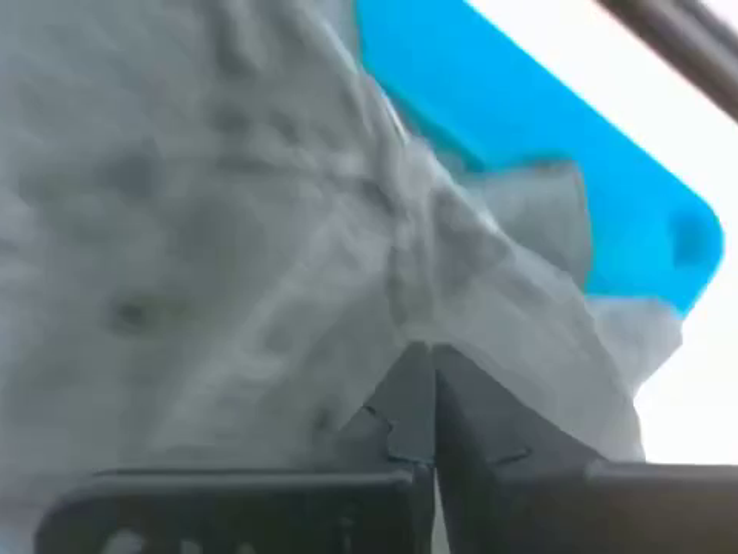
Query: Which of the point at (454, 108) and the point at (199, 234) is the camera farther from?
Result: point at (454, 108)
Query: How far is the point at (205, 239) from me, looking through this camera? Report lengths in cm. Number only.
Result: 16.8
Query: is the point at (637, 245) more distant from the lens than the point at (169, 319)
Result: Yes.
Query: Okay, the point at (212, 303) versus the point at (365, 37): which one's closer to the camera?
Result: point at (212, 303)
Query: How far is the point at (169, 319) away from the point at (637, 245)? Report lengths in cm. Number only.
Result: 18.7
Query: Estimate, in the real 3D scene, the distance from the point at (205, 239) to the point at (212, 303). Report lengths in cm. Number only.
Result: 2.2
